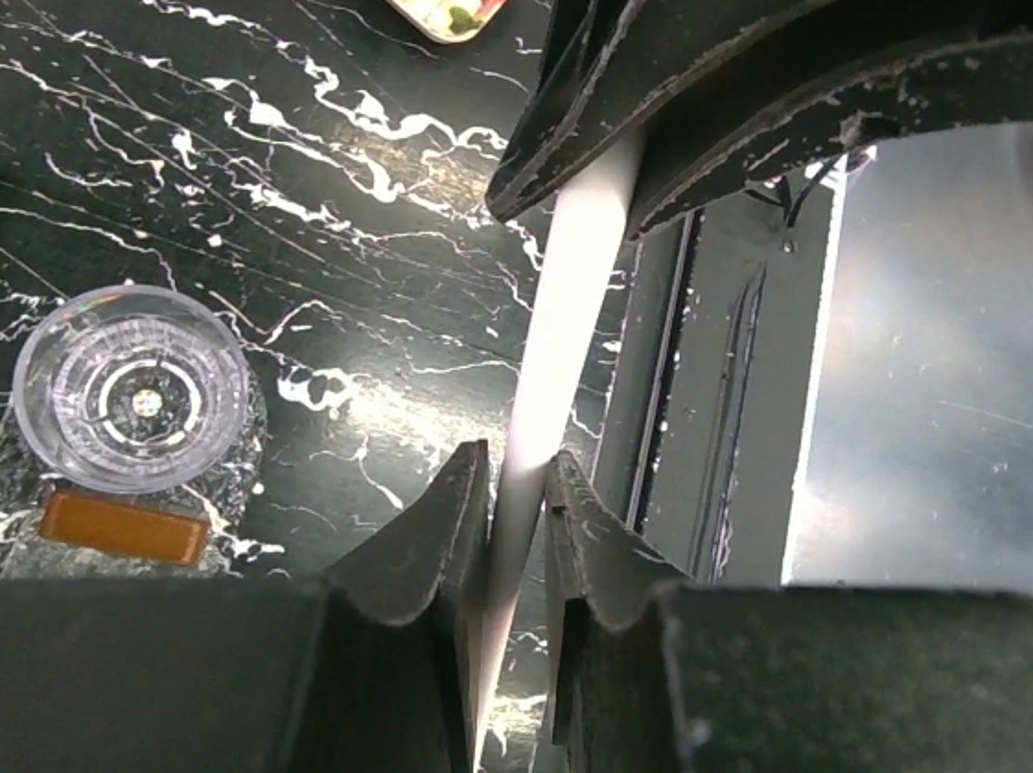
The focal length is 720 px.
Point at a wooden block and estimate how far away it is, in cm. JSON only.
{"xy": [113, 527], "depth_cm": 28.3}
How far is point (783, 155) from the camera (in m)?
0.124
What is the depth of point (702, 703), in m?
0.034
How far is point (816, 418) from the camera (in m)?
0.546
